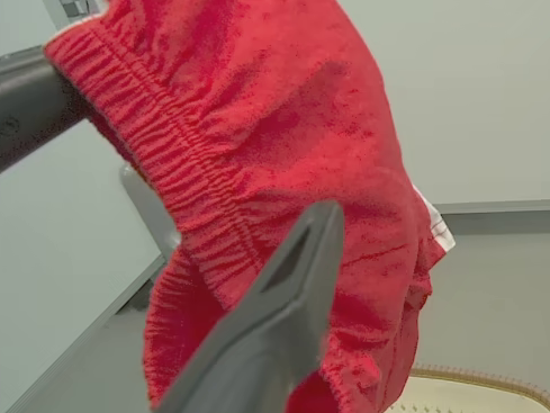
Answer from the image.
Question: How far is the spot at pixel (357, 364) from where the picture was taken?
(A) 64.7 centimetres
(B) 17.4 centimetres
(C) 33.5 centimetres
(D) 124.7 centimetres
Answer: (B)

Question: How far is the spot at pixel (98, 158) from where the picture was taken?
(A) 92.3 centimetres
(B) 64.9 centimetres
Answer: (A)

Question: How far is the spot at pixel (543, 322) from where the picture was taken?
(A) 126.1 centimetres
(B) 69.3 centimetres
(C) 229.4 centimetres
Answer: (B)

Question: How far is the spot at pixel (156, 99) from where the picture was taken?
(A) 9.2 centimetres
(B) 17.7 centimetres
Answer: (B)

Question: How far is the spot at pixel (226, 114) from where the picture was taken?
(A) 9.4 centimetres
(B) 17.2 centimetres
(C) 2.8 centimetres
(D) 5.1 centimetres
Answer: (B)

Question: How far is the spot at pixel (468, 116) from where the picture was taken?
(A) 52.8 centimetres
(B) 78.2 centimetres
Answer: (B)

